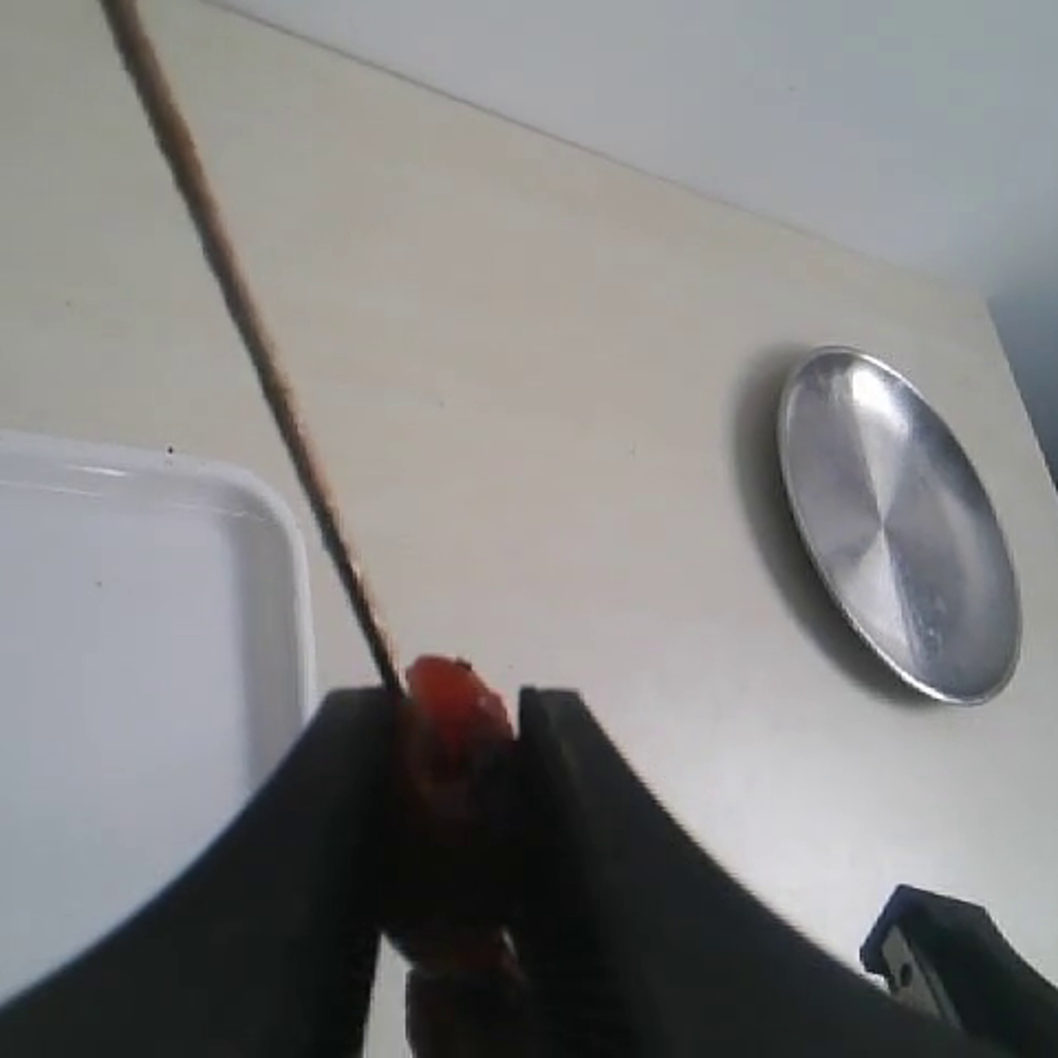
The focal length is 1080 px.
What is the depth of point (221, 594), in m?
0.34
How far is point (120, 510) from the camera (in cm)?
32.7
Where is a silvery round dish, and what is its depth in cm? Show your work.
Location: (891, 512)
Opposite edges: (813, 355), (986, 700)
Size in pixels = sqrt((986 - 813)**2 + (700 - 355)**2) = 386 px
Actual size ~ 20.3 cm
Depth = focal length * actual size / size in pixels = 1080 * 20.3 / 386 = 56.8 cm
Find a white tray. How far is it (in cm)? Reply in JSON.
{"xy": [25, 693], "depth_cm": 29.0}
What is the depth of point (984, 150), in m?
0.65
